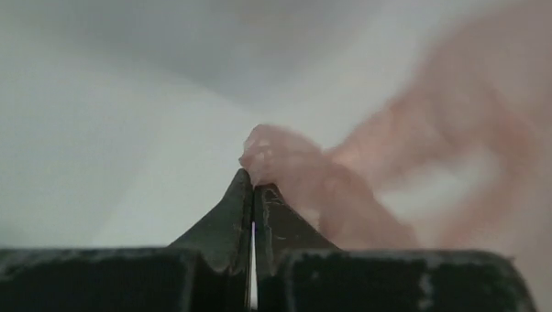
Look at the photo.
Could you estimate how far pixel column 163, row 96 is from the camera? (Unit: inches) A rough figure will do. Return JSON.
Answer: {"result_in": 6}
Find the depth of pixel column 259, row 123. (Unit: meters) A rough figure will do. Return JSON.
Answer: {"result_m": 0.19}
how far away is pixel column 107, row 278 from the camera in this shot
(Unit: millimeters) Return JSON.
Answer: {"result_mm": 32}
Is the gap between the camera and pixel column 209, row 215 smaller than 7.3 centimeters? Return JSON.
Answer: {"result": false}
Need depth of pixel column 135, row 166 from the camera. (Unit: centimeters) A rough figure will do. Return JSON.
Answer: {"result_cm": 18}
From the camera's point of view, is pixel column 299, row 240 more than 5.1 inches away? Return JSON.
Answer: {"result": false}
